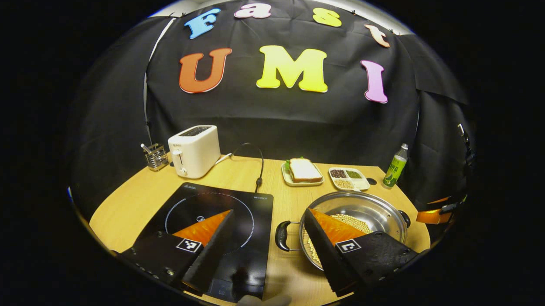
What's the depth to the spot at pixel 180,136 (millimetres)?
409 millimetres.
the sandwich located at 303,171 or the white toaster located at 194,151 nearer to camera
It's the white toaster.
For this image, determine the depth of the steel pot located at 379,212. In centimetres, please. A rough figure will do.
The depth is 24 centimetres.
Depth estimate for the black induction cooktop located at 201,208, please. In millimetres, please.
The depth is 261 millimetres.
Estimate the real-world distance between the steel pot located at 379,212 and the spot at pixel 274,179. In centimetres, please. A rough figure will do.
36 centimetres or so.
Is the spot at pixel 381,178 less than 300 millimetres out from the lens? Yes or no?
No.
